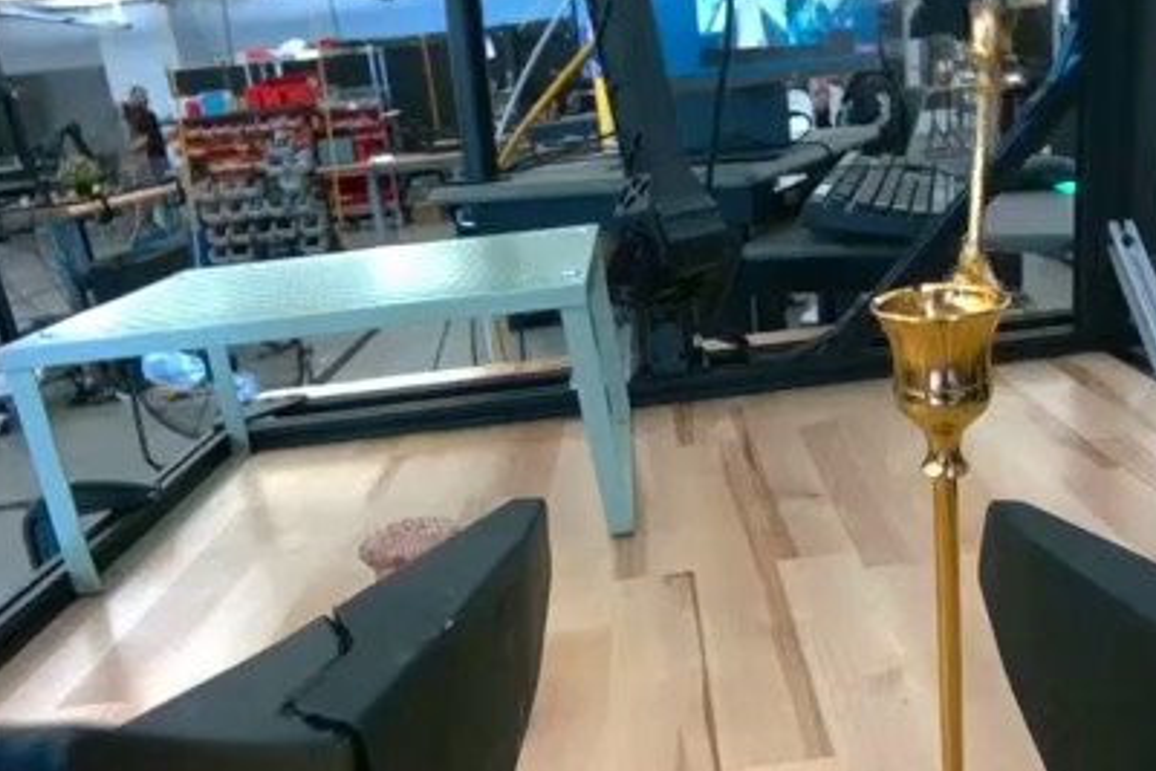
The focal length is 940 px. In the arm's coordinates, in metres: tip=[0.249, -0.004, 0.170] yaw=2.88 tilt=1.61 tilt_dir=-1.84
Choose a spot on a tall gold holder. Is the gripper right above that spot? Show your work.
Tall gold holder: pixel (955, 376)
Spot straight below the gripper: below the picture
Error right in the picture: about 0.050 m
Error up in the picture: about 0.104 m
Picture right, in the arm's axes = (cos(yaw), sin(yaw)) = (cos(2.88), sin(2.88)) = (-0.966, 0.259)
Picture up, in the arm's axes = (-sin(yaw), cos(yaw)) = (-0.259, -0.966)
Move = error right * picture right + error up * picture up = 0.050 * (-0.966, 0.259) + 0.104 * (-0.259, -0.966) = (-0.075, -0.088) m
Target = tip + move = (0.249, -0.004) + (-0.075, -0.088) = (0.174, -0.092) m
Length of the move = sqrt((-0.075)^2 + (-0.088)^2) = 0.116 m
Lined up (within 0.02 m)? 0.116 >= 0.02, so no
